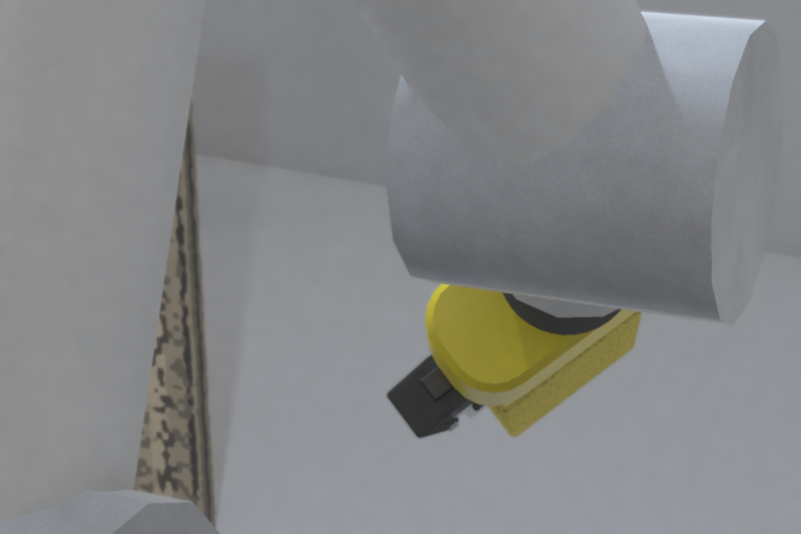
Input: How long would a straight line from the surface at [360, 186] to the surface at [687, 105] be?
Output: 3891 millimetres
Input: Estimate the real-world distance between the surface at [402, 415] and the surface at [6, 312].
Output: 336 millimetres
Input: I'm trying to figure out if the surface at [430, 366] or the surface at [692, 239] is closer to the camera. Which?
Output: the surface at [692, 239]
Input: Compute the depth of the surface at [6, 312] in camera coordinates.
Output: 338 millimetres
